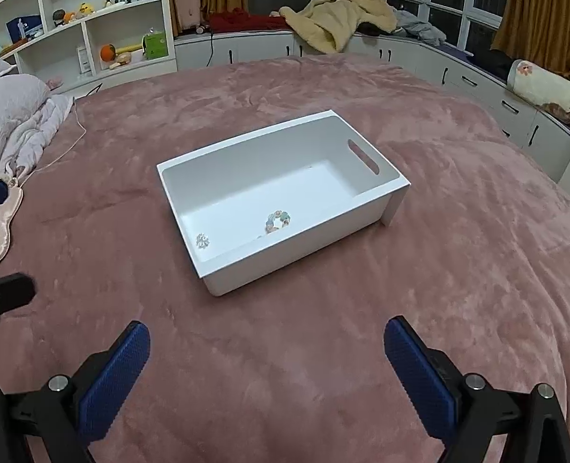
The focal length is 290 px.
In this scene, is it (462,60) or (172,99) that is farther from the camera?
(462,60)

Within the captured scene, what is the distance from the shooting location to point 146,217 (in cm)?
42.7

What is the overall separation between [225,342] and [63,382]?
276 millimetres

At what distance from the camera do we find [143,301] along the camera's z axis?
347 millimetres

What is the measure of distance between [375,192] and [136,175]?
401mm

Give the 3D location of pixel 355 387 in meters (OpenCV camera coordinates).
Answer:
(0.081, 0.174, 0.286)

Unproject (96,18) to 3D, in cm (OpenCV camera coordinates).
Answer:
(-79.8, -94.1, 80.3)

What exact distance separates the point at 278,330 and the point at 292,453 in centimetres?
14.8

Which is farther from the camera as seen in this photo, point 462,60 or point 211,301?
point 462,60

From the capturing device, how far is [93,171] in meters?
0.48

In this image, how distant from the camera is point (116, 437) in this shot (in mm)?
230

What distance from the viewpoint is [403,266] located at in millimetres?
387

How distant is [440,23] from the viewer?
6.381 ft

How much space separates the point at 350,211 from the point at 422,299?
155 millimetres

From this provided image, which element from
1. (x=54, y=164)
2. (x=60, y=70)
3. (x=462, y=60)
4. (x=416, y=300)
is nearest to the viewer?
(x=416, y=300)

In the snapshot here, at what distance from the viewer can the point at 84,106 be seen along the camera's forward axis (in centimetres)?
84.8

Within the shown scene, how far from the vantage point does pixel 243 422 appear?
0.853 feet

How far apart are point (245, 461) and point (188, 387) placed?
0.11 m

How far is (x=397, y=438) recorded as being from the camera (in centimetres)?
23.7

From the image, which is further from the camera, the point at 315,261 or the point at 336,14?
the point at 336,14

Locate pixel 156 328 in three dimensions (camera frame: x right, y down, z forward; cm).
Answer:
(-16.1, 12.2, 32.7)

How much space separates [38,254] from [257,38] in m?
1.57

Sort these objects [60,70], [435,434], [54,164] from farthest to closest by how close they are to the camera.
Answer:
[60,70] > [54,164] > [435,434]
